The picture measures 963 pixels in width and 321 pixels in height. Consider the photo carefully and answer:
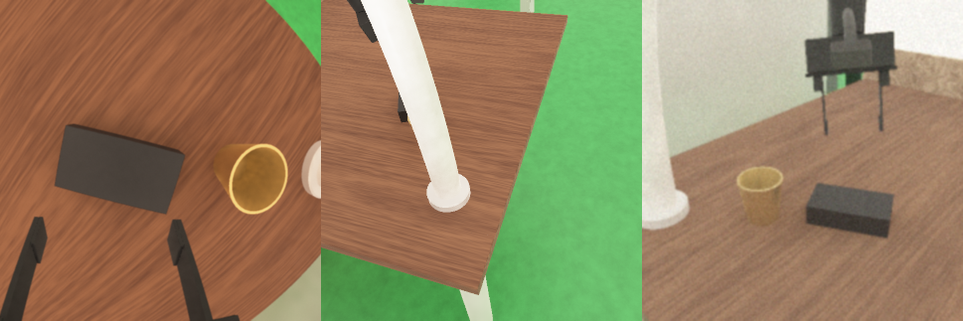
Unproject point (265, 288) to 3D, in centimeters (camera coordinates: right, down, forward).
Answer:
(21.5, 23.8, 35.8)

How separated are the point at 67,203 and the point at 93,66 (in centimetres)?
18.1

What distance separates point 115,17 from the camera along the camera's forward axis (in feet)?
0.779

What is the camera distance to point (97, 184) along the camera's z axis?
0.784 ft

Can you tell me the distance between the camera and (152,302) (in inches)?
13.02

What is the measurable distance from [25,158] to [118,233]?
0.162 metres

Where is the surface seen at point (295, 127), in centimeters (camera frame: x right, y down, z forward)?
(20.5, -4.6, 29.7)

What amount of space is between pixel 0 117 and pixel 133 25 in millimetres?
213

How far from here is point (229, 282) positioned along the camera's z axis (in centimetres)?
34.0

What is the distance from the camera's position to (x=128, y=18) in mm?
240

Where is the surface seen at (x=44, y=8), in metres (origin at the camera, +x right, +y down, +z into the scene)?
(-0.141, -0.203, 0.220)

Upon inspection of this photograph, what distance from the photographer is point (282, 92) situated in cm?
28.4

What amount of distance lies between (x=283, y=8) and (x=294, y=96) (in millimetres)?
1343

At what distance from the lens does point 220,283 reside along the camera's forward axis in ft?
1.107

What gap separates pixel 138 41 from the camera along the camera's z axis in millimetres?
248

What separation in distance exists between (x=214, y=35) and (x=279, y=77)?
0.359 feet

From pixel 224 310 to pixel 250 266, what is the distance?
4.23 inches

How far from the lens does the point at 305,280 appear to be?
502 mm
